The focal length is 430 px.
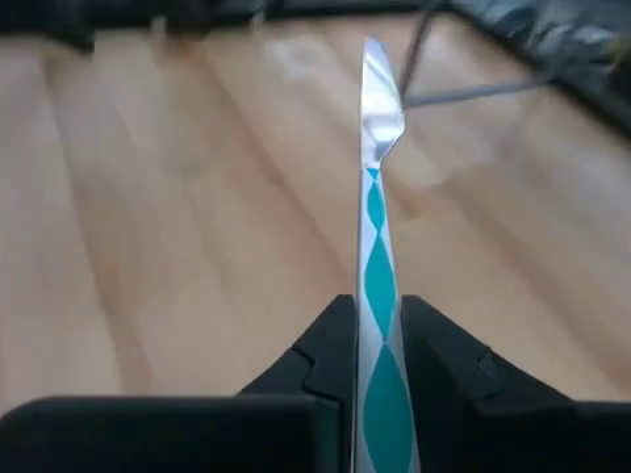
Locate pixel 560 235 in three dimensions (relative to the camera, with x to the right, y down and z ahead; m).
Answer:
(0.192, -0.001, 0.320)

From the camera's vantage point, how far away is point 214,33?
18.29 inches

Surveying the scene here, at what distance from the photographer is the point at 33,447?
0.036m

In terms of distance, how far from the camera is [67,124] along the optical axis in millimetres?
336

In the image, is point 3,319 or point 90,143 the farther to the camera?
point 90,143

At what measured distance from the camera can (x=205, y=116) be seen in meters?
0.364

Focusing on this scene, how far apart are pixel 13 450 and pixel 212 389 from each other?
19.0 cm

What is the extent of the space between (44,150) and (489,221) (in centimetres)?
33.1

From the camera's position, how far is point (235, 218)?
0.292m

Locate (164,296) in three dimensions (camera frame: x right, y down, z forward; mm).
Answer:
(-85, 34, 247)

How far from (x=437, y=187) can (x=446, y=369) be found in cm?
29.2

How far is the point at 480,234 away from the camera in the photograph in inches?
12.22

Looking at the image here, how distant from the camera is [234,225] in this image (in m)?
0.288

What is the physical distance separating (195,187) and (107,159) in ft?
0.222

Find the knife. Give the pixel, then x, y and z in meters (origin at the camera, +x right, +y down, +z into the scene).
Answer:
[375, 263], at (0.016, 0.007, 0.110)

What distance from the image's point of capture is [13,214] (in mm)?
273

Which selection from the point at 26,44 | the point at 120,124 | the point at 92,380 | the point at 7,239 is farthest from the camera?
the point at 26,44

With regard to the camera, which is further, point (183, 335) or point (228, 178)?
point (228, 178)
